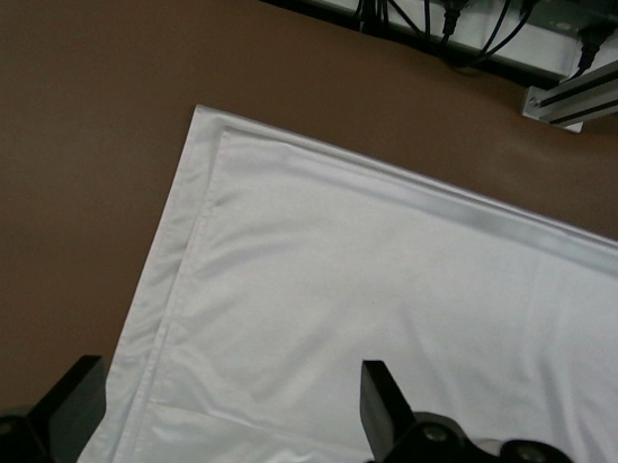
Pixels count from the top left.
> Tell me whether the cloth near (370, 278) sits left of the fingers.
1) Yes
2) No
2
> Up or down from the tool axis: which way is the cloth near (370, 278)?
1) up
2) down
2
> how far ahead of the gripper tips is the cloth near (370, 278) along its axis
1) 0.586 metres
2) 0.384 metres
2
